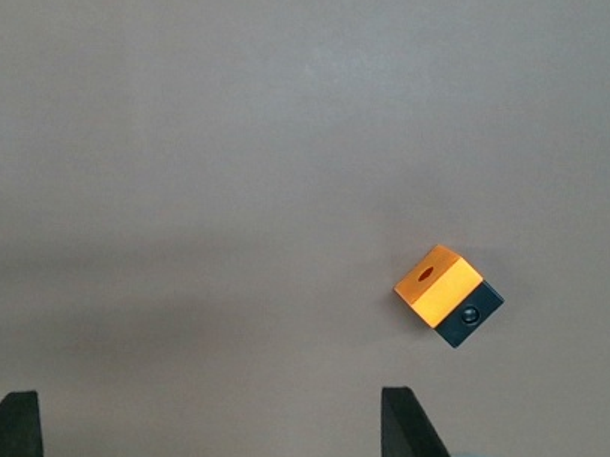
- Estimate the distance between the camera and pixel (x=481, y=301).
- 60.6 cm
- Estimate the distance that separates pixel (x=315, y=247) and pixel (x=564, y=316).
- 29.4 cm
- what is distance of pixel (x=233, y=229) to the camera
- 64.6 cm
